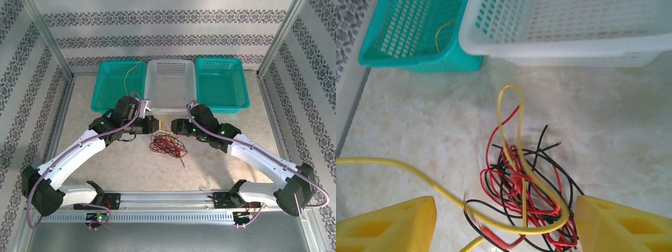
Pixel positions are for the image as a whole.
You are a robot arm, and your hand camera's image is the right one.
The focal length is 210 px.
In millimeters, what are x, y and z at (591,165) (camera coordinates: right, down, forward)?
(110, 46, 258)

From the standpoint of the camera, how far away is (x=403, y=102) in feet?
1.56

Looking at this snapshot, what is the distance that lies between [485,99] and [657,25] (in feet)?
0.85

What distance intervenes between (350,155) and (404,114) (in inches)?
8.19

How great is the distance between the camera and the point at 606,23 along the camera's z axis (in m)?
0.29

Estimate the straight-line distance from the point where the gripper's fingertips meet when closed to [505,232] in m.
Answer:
0.22

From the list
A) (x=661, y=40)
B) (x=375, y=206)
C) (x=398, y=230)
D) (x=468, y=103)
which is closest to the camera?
(x=398, y=230)

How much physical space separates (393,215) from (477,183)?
263mm

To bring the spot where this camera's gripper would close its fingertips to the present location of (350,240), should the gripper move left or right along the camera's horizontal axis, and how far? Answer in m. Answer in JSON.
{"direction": "left", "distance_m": 0.044}

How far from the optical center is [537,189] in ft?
0.92

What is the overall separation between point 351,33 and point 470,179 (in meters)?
0.60

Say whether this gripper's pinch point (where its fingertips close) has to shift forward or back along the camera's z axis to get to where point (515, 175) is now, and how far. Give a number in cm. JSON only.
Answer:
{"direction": "forward", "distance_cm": 19.2}

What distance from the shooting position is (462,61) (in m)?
0.33

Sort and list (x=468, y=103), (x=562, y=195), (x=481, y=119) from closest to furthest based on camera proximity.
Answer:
1. (x=562, y=195)
2. (x=481, y=119)
3. (x=468, y=103)

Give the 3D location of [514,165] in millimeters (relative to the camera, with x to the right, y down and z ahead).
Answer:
(14, 53, 293)

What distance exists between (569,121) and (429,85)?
310 millimetres

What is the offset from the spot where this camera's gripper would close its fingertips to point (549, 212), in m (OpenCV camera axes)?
(0.056, 0.068, 0.160)

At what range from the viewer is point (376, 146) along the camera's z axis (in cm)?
48.3

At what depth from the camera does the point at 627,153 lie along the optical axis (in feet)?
0.80

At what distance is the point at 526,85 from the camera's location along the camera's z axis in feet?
1.09

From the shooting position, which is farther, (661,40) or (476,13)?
(476,13)

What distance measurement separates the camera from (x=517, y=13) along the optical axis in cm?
34.0

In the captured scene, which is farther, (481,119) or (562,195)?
(481,119)

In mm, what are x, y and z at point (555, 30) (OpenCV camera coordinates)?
(81, -154, 323)

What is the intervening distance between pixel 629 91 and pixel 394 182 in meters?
0.44

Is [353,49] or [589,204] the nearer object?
[589,204]

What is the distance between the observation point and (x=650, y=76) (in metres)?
0.25
